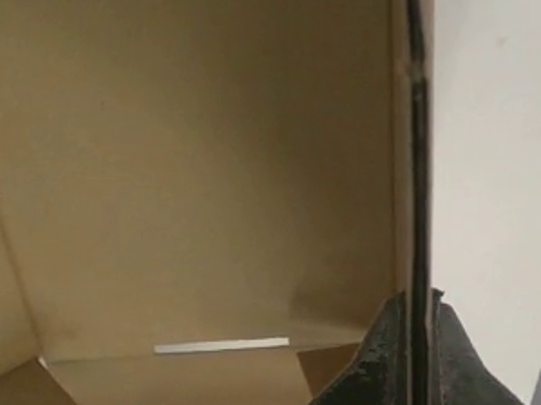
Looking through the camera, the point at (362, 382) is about 10 centimetres away.
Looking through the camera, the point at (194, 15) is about 24 centimetres away.
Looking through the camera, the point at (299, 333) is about 29 centimetres away.
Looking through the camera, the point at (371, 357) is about 11 centimetres away.
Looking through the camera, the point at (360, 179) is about 26 centimetres away.
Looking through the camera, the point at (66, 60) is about 25 centimetres away.
